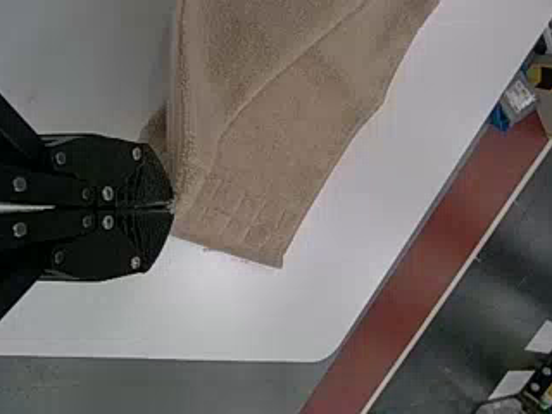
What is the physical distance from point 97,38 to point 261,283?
294 mm

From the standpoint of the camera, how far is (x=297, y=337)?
530 mm

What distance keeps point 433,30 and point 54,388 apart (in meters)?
1.587

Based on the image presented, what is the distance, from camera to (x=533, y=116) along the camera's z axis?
2.287 m

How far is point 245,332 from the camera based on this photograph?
46.9 centimetres

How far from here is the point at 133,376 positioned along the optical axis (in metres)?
1.516

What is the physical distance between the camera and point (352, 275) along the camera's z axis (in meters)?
0.534

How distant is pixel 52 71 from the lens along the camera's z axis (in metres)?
0.250

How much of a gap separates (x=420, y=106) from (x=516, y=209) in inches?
116.35

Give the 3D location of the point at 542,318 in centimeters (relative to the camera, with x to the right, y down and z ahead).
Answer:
(374.6, 156.6, 500.5)

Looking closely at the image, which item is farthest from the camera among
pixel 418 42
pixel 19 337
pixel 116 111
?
pixel 418 42

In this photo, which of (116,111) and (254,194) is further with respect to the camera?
(254,194)

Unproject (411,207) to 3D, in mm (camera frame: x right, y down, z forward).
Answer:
(198, 1, 536)

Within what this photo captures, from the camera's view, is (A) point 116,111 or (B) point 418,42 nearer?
(A) point 116,111

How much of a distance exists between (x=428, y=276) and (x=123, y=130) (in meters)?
2.550

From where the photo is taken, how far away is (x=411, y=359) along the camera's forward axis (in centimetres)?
302.1

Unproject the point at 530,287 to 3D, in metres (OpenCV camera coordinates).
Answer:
(2.853, 0.901, 4.004)

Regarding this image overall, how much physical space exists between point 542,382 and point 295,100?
8860mm

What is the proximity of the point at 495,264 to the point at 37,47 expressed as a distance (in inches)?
140.91

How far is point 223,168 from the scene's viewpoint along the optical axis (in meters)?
0.337

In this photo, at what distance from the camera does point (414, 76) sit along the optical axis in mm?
422

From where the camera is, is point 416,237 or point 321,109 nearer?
point 321,109

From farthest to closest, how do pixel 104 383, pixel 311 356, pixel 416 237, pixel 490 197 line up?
1. pixel 490 197
2. pixel 416 237
3. pixel 104 383
4. pixel 311 356
